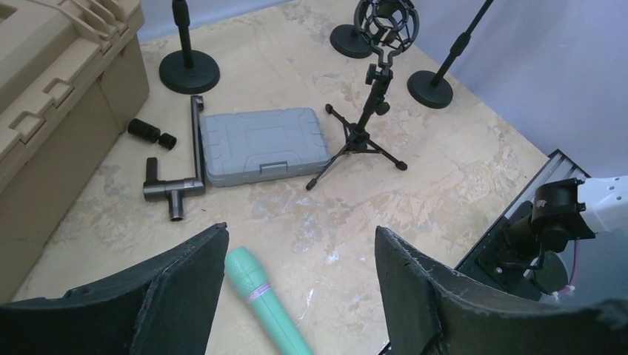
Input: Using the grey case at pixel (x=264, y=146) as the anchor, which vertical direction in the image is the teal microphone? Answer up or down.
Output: Down
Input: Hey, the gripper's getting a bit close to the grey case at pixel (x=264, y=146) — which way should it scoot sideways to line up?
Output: Left
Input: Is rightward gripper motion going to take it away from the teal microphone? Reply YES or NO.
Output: YES
